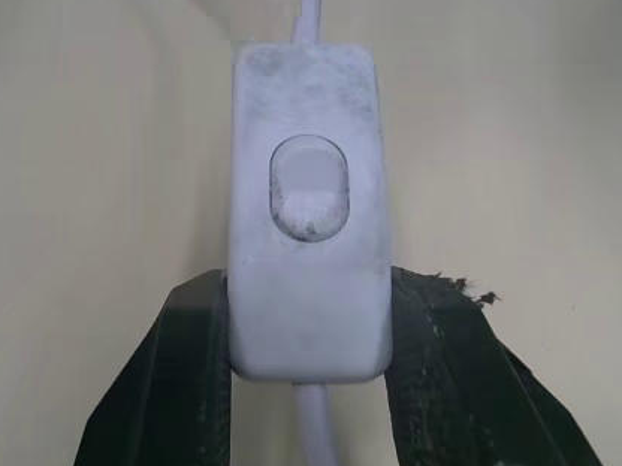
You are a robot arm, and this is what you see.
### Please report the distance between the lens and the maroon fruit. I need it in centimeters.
not found

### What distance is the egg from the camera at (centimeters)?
not found

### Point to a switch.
(x=310, y=229)

